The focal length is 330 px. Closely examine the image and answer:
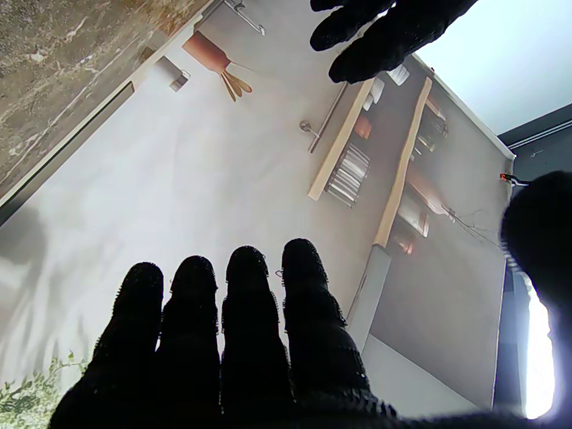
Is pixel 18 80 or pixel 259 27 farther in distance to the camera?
pixel 259 27

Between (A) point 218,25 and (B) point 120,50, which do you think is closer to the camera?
(B) point 120,50

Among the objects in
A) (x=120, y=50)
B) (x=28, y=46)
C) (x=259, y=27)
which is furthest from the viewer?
(x=259, y=27)

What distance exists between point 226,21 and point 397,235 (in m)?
0.699

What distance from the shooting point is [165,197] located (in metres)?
0.609

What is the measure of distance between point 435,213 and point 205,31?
0.785 m

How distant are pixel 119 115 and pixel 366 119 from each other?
2.138ft

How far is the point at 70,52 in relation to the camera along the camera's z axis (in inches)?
12.36

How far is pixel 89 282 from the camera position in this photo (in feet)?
1.647

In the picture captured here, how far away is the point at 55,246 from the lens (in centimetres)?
48.9

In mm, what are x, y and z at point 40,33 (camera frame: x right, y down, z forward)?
(-209, -154, 258)

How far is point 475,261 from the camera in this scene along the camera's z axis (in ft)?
3.283

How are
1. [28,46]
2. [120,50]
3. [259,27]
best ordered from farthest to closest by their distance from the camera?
[259,27] → [120,50] → [28,46]

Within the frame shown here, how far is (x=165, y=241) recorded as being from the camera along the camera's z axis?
0.584m

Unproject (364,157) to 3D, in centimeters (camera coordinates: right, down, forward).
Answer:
(20.7, -15.3, 89.3)

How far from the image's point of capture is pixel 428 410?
0.745 m

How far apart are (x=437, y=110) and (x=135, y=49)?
1007 millimetres

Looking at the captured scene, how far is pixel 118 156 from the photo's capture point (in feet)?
1.908

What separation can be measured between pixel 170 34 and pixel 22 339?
0.547m

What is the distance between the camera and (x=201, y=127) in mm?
690

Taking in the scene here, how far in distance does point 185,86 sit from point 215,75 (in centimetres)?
8.4

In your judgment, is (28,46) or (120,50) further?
(120,50)

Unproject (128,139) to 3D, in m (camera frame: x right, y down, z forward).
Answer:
(-0.301, -0.143, 0.600)
